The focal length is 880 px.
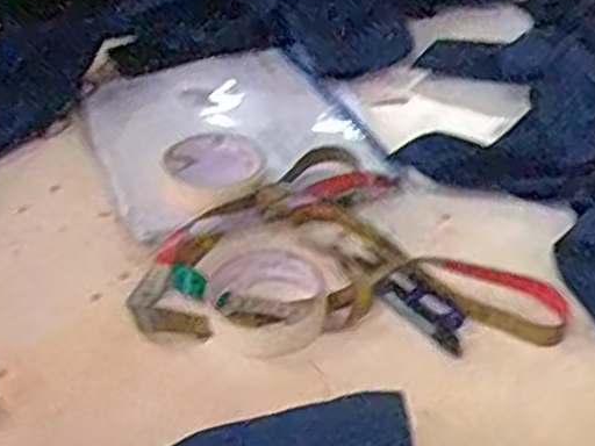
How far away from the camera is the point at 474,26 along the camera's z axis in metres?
0.979

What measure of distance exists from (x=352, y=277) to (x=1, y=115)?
1.413ft

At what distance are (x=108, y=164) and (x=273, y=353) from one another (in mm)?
261

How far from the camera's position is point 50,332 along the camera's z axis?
24.04 inches

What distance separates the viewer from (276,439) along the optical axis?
465 millimetres

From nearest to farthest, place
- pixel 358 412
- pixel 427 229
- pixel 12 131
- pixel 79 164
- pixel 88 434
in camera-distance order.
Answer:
pixel 358 412 → pixel 88 434 → pixel 427 229 → pixel 79 164 → pixel 12 131

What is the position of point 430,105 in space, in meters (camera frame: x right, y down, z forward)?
(0.125, -0.111, 0.829)

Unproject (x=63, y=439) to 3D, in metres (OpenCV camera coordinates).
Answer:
(-0.143, 0.132, 0.538)

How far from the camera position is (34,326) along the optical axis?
24.40 inches

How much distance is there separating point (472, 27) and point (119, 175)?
0.456 meters

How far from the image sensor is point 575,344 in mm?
579

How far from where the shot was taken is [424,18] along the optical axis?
3.285 ft

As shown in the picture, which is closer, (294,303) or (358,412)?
(358,412)

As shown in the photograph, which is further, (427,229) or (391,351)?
(427,229)

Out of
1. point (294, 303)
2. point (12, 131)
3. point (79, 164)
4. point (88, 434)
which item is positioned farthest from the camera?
point (12, 131)

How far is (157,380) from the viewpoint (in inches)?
22.75

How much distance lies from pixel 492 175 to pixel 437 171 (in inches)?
1.73

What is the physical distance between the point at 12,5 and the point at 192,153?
58.7cm

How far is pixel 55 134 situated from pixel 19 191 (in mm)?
87

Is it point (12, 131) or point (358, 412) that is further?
point (12, 131)

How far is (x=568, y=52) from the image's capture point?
2.656 ft

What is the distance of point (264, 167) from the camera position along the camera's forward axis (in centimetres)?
72.5

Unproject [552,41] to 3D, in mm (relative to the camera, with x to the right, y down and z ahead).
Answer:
(241, -172, 835)
